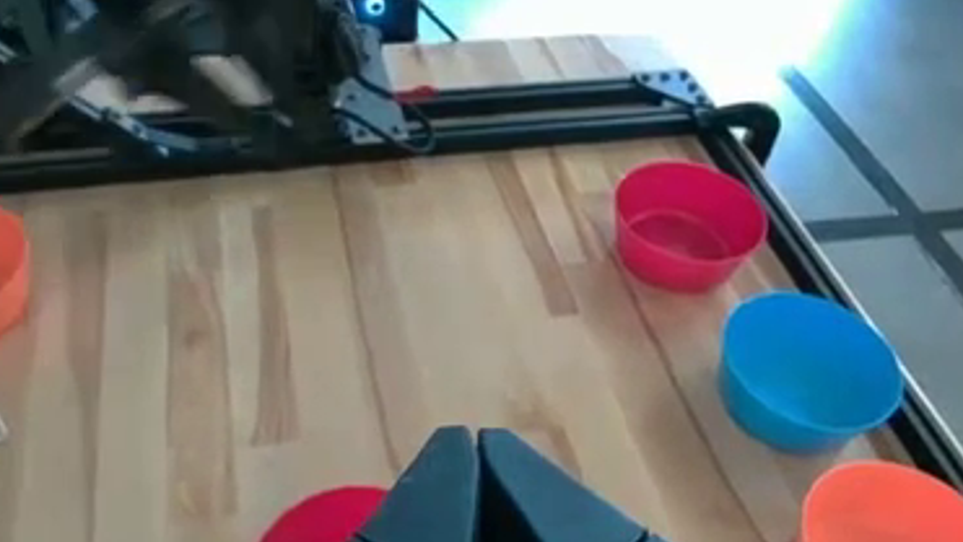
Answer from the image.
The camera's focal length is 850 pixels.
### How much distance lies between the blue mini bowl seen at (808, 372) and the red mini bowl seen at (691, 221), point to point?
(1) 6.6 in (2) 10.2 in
1

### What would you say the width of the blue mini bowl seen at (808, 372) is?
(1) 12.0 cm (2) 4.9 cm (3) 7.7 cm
1

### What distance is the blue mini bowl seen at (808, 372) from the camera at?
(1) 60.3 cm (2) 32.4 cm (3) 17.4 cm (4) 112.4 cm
1

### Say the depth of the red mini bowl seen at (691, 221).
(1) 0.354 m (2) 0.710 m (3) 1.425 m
2

